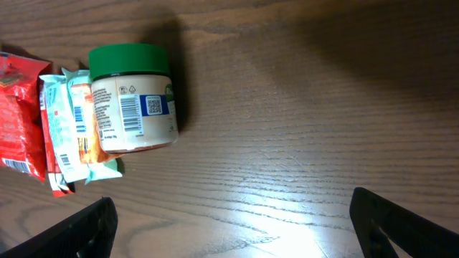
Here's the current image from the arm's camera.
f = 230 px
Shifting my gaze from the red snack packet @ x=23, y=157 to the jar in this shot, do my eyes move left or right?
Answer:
Right.
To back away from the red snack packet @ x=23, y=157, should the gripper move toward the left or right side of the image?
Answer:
Right.
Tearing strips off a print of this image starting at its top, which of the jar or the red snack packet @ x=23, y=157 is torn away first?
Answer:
The jar.
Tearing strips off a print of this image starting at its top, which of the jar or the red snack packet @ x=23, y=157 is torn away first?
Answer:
The jar.
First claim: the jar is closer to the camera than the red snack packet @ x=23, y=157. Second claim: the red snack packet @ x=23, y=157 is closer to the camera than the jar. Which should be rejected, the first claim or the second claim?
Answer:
The second claim.
